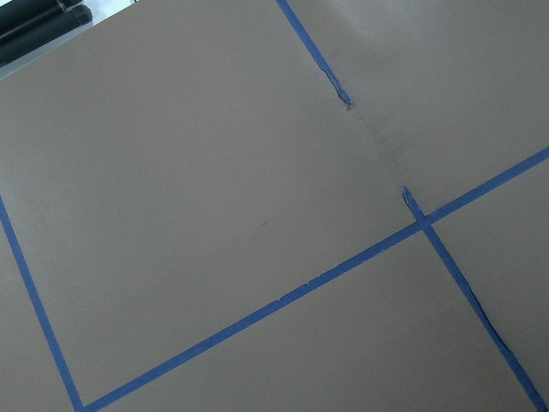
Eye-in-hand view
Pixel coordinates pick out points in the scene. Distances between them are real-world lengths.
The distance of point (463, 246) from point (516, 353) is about 4.3 inches.
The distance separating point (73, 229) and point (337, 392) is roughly 13.1 inches.
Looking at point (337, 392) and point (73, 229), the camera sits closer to point (337, 392).
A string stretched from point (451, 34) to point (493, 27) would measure 1.8 inches.
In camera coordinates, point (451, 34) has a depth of 17.9 inches.
